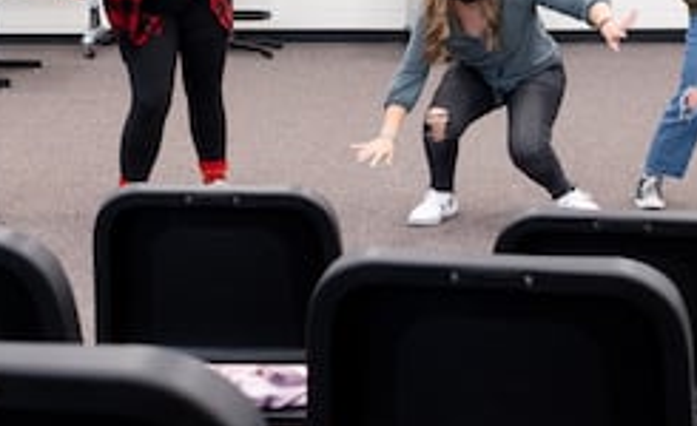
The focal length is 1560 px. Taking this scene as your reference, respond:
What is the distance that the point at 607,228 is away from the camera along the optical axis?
88.5 inches

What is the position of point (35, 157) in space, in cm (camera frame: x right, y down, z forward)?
(-137, -24, 683)

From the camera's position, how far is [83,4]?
10.2m

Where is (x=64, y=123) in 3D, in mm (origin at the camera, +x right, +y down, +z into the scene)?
(-1386, -437, 7606)

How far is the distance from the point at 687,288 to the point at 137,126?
311cm

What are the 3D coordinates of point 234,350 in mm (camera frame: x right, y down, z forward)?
(-185, 224, 2538)

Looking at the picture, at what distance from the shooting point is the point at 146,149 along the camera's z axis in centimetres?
514

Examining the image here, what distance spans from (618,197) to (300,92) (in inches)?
110

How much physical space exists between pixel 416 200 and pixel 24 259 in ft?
14.1

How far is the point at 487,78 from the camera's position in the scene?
5.48 m

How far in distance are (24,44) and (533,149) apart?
5.76 metres

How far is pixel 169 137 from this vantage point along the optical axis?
23.9ft

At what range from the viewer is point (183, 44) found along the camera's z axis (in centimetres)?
512

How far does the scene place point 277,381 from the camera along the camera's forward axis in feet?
8.37

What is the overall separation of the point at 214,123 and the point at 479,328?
3.50 m

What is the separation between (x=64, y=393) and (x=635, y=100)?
746 centimetres

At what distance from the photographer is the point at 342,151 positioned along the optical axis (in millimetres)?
6914

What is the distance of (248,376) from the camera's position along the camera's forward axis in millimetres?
2565
